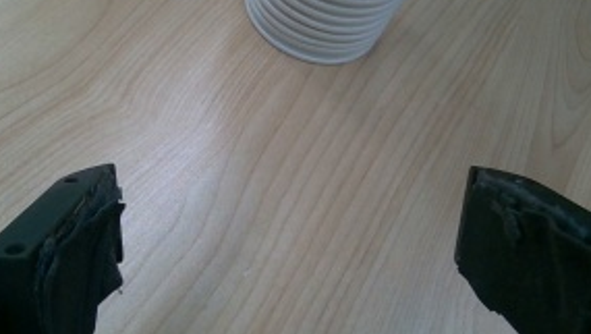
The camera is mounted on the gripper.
- How far off is pixel (390, 169) from whoever took this picture?
- 8.1 inches, roughly.
- Please verify whether the lens is less than 6.8 inches from pixel (490, 262).
- yes
- Where along the depth axis is pixel (415, 79), counting from the camera?
- 9.3 inches.
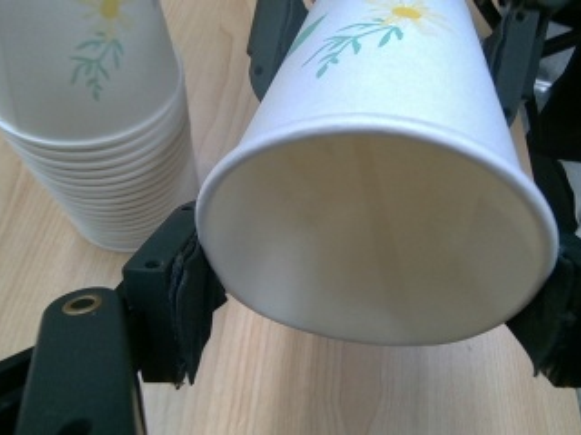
- How far off is pixel (322, 350) from whoever took this picture?
- 8.2 inches, roughly.
- Please verify whether the lens is less than 1.9 inches from pixel (6, 24).
- no
- Where along the depth axis is pixel (15, 67), counting from the camera?
- 4.6 inches.
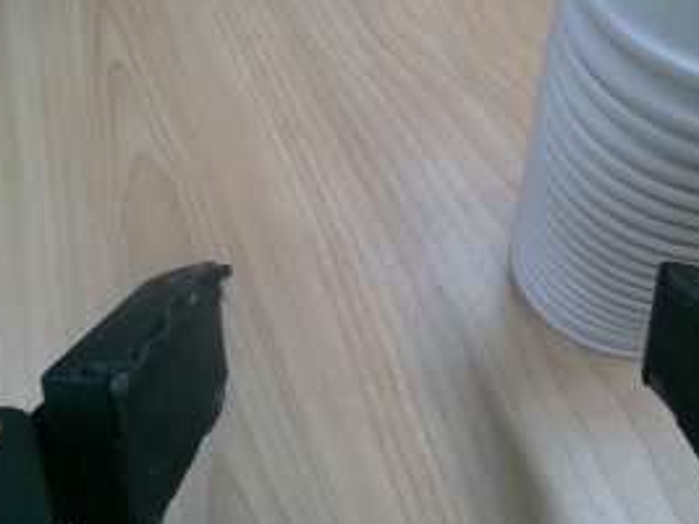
- How far off is pixel (1, 365) from whoever took this picture?
- 7.7 inches, roughly.
- Please verify whether the lens is less than 7.1 inches from pixel (213, 394).
- yes
- Where along the depth axis is pixel (289, 161), counting from the camera?
- 8.6 inches.
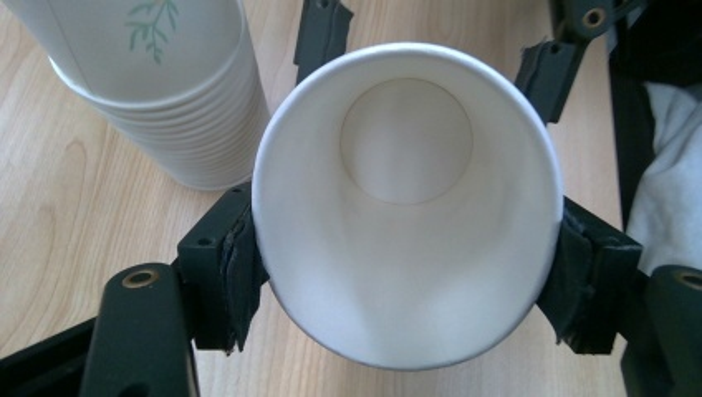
- How far off is pixel (80, 182) from whoever took this picture?
- 8.3 inches, roughly.
- Please verify whether the lens is less than 12 inches from pixel (201, 136).
- yes
- Where along the depth axis is pixel (371, 134), counting from the camera?
- 5.5 inches.
